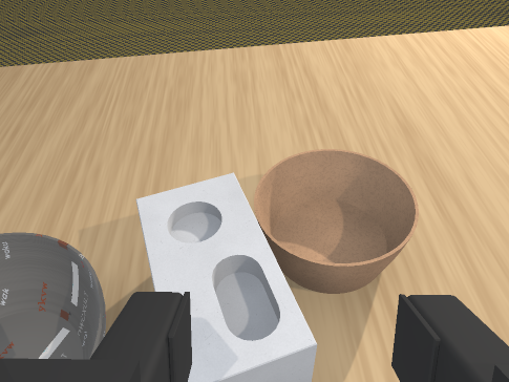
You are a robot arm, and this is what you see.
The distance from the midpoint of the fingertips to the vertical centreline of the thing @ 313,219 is 14 cm.
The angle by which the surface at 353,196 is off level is 75°.
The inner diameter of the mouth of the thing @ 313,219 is 10 cm.
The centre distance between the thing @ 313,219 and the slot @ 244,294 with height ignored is 10 cm.
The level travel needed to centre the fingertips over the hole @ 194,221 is 11 cm.
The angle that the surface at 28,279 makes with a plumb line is 34°.
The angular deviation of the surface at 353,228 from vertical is 90°.
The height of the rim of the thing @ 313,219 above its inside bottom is 4 cm.
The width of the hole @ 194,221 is 3 cm.
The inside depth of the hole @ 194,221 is 1 cm.
